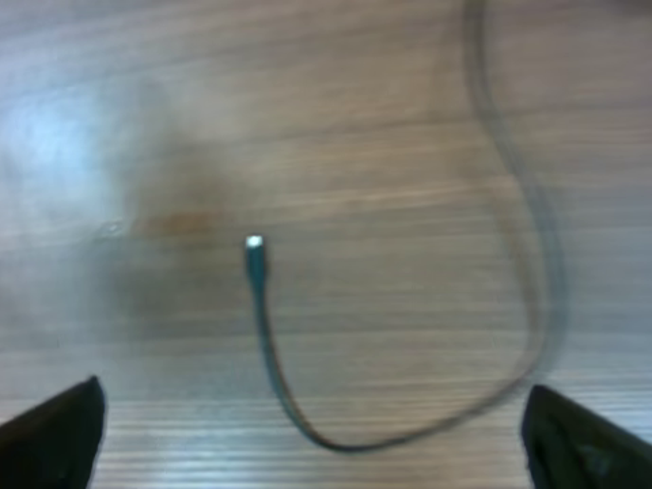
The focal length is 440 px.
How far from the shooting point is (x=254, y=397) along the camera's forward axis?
1.044 feet

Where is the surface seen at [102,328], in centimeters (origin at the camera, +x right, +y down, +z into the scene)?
(-16.8, 6.3, 32.6)

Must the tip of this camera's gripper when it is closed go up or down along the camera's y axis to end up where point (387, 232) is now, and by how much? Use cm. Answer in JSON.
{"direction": "up", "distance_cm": 4.2}

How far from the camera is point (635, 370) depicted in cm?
28.7

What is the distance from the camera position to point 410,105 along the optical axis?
286 millimetres

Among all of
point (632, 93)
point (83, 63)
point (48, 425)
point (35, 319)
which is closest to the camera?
point (48, 425)

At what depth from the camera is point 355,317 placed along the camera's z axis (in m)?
0.304

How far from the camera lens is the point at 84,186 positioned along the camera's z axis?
1.038 ft

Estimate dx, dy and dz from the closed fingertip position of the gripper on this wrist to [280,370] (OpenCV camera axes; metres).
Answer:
(-0.030, 0.055, 0.219)

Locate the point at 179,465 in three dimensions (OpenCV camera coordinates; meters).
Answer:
(-0.111, 0.168, 0.331)

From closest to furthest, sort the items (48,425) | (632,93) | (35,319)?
(48,425) → (632,93) → (35,319)

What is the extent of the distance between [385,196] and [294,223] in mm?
64

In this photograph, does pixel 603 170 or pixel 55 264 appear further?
pixel 55 264

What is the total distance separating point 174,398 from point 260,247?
0.133 m

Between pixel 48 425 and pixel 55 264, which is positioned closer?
pixel 48 425

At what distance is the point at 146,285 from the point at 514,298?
256 millimetres

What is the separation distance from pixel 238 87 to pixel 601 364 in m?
0.301

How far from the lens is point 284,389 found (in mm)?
315

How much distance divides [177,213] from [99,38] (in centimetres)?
13.5

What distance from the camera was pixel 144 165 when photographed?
0.310 metres

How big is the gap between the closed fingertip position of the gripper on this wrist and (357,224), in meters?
0.210

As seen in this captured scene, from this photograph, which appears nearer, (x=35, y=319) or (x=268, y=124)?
(x=268, y=124)

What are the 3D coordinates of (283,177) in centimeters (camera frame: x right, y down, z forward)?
(-2.9, -4.6, 30.0)

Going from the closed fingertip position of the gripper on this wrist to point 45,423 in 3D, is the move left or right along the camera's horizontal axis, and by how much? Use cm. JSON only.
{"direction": "left", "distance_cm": 4.5}

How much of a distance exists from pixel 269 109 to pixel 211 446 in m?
0.249

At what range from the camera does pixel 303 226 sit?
302mm

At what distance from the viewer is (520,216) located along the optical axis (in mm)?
286
